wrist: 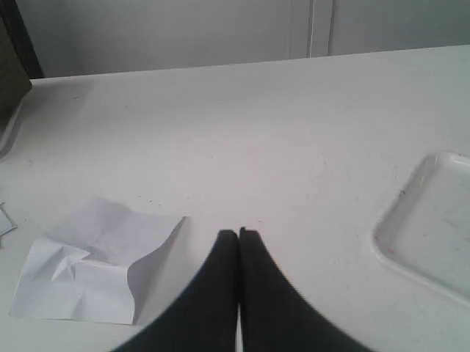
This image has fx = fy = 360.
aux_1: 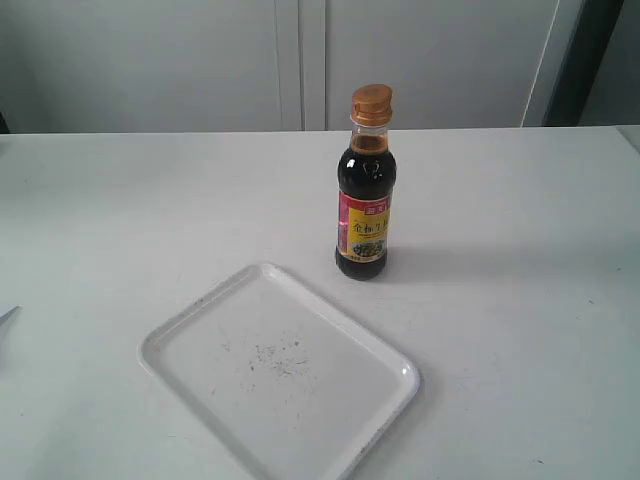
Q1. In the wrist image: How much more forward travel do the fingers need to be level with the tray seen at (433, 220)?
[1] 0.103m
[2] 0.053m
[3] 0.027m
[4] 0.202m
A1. 4

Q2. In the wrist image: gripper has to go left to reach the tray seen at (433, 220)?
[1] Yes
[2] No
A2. 2

